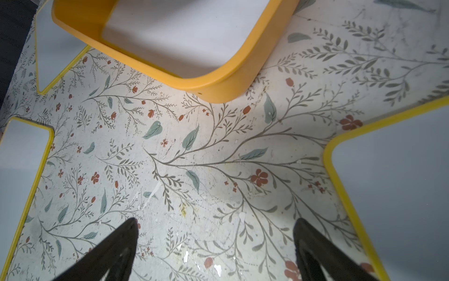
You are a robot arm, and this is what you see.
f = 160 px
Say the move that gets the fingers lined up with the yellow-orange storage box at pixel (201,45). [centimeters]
Left 2.3 centimetres, up 9.7 centimetres.
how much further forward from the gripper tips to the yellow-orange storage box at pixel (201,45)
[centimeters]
About 17.6 centimetres.
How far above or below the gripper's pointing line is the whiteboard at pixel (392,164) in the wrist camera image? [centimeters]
Up 1.5 centimetres.
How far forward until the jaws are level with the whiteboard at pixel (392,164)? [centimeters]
About 4.0 centimetres.
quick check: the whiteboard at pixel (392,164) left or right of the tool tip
Right.
